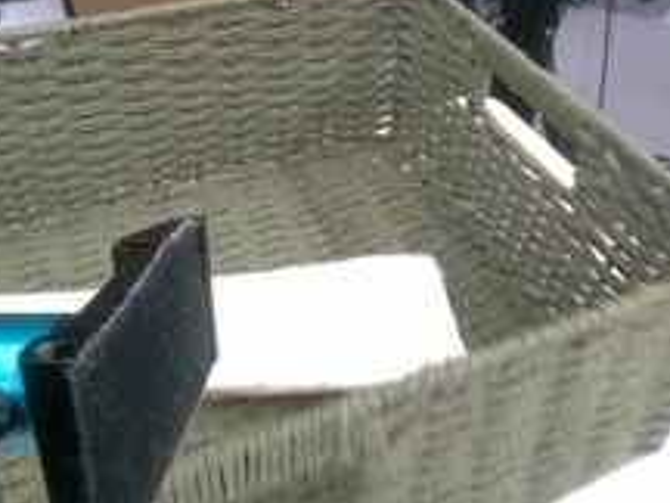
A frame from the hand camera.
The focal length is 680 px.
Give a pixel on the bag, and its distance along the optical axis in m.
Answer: I don't see any bag in this image.
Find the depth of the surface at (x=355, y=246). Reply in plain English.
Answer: The z-distance from the camera to the surface at (x=355, y=246) is 0.384m.
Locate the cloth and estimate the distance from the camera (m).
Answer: (x=327, y=312), 0.315m
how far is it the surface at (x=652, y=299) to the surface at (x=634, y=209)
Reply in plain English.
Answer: The direct distance between the surface at (x=652, y=299) and the surface at (x=634, y=209) works out to 0.066m.
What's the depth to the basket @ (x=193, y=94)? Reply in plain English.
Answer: Along the camera's viewing axis, the basket @ (x=193, y=94) is 0.383m out.
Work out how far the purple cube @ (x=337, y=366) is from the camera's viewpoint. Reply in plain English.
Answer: There isn't a purple cube in this view.
